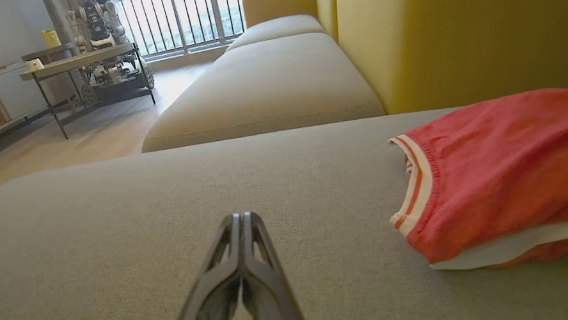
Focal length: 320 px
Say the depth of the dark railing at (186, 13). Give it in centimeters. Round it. Estimated at 340 cm.
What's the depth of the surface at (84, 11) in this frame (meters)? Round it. About 2.39 m from the camera.
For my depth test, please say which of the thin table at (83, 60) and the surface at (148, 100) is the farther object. The more distant is the surface at (148, 100).
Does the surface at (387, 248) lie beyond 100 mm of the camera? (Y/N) Y
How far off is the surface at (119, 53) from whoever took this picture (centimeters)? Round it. Approximately 201 cm.
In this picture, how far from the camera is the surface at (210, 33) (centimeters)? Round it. Close to 350 cm.
